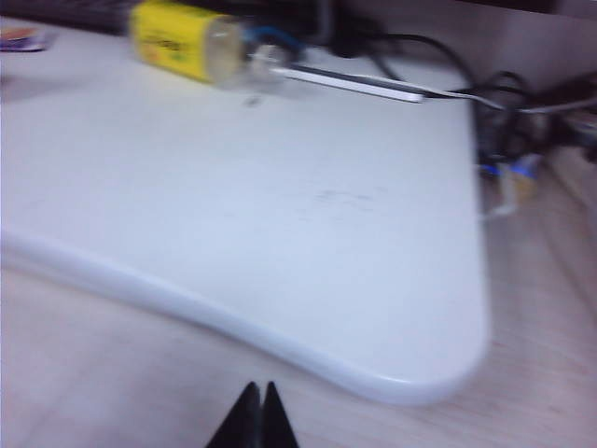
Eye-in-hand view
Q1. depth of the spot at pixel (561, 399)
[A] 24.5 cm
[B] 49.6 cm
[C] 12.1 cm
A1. A

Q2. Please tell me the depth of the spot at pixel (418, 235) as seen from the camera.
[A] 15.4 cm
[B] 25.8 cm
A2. B

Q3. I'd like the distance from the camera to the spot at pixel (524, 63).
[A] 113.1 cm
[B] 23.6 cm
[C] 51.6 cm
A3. C

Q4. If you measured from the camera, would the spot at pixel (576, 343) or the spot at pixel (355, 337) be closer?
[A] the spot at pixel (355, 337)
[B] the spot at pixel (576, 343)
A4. A

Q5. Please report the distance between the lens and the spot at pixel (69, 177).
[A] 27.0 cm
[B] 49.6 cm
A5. A

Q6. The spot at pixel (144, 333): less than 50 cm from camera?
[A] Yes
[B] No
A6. A

